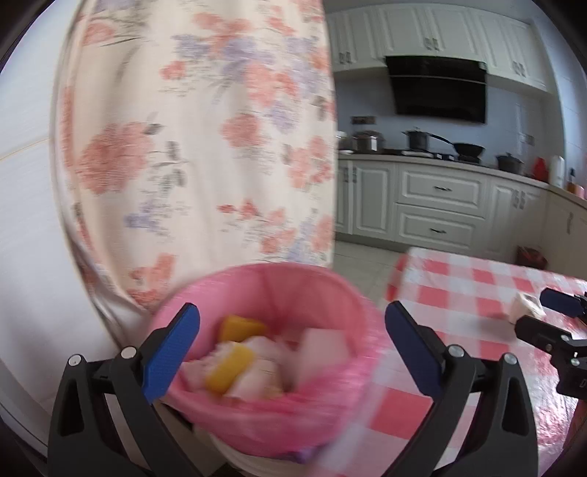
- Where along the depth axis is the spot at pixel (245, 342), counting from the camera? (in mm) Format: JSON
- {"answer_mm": 275}
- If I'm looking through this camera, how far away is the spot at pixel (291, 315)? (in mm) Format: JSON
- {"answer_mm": 341}
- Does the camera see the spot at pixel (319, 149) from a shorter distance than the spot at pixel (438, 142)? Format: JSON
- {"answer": true}
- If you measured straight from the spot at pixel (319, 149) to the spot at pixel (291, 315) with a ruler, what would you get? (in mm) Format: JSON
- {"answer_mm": 455}
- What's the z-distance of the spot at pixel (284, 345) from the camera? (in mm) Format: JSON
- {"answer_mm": 298}
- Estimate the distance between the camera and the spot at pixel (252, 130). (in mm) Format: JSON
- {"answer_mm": 386}
